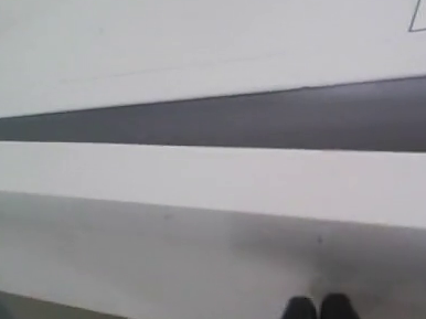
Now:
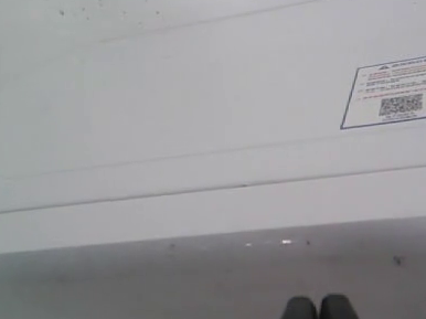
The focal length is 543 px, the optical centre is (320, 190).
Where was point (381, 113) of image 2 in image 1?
out of view
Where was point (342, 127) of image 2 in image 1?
[410, 29]
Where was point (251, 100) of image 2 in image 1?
[311, 8]
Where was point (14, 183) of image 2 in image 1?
[75, 86]
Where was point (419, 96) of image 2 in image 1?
out of view
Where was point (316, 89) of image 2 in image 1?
out of view
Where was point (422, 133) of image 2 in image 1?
out of view
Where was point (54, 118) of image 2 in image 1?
[111, 28]
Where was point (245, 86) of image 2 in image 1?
out of view
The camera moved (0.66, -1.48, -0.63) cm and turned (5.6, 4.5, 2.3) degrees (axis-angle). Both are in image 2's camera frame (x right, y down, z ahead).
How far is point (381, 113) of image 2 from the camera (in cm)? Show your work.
Match in image 1: out of view, so can't triangulate
Depth by eye ≈ 21.3 cm
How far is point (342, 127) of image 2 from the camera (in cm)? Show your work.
Match in image 1: (410, 29)
Lens distortion: small
With the camera's turn undone = (410, 29) rotated by (-5.6, -4.5, -2.3) degrees = (360, 84)
Disparity in y = 84 − 127 = -43 px
Pixels from centre = 84 − 190 = -106 px
Depth = (focal length × move down − pixels from centre × move ahead) ÷ disparity = (543 × (-1.48) − (-106) × (-0.63)) ÷ (-43) = (-803.64 − 66.78) ÷ (-43) = -870.42 ÷ (-43) = 20.2 cm
